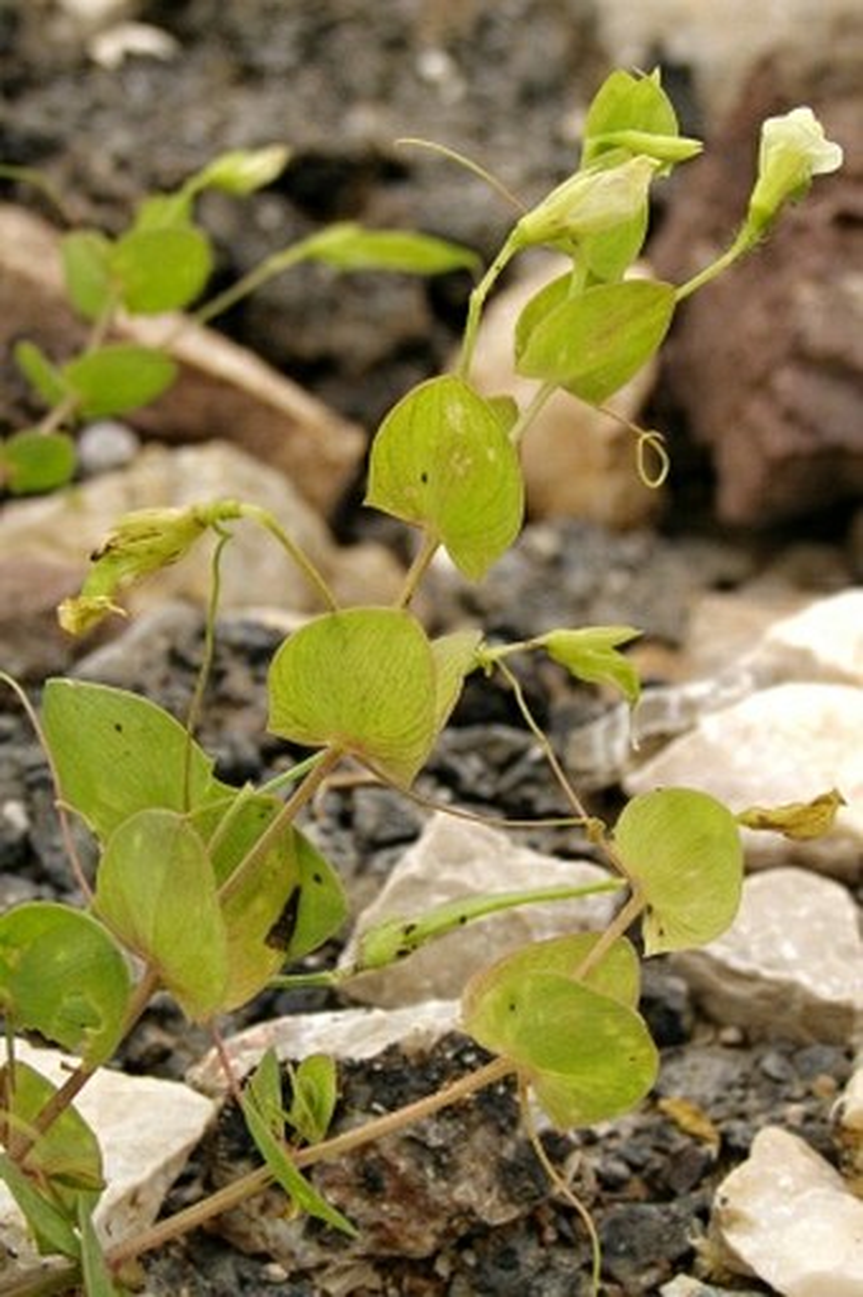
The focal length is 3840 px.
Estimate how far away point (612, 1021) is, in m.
0.487
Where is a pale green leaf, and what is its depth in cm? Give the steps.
Position in the image: (252, 889)
Edge pixels: (247, 790), (257, 991)
Apparent size = √((257 − 247)² + (991 − 790)²) = 201 px
True size ≈ 2.7 cm
Distance = focal length × true size / apparent size = 3840 × 2.7 / 201 = 51.6 cm
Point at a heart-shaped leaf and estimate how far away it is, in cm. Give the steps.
Position in the image: (166, 907)
Edge pixels: (133, 816), (211, 1016)
Apparent size = √((211 − 133)² + (1016 − 816)²) = 215 px
True size ≈ 2.7 cm
Distance = focal length × true size / apparent size = 3840 × 2.7 / 215 = 48.2 cm
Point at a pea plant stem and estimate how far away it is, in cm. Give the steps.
Position in the image: (310, 1156)
Edge pixels: (107, 1257), (508, 1064)
Apparent size = √((508 − 107)² + (1257 − 1064)²) = 445 px
True size ≈ 5.8 cm
Distance = focal length × true size / apparent size = 3840 × 5.8 / 445 = 50.0 cm
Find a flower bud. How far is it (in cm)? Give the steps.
Position in the image: (590, 204)
Edge pixels: (519, 237), (658, 166)
Apparent size = √((658 − 519)² + (237 − 166)²) = 156 px
True size ≈ 2.0 cm
Distance = focal length × true size / apparent size = 3840 × 2.0 / 156 = 49.2 cm
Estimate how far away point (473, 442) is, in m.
0.480
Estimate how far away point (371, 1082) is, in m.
0.545
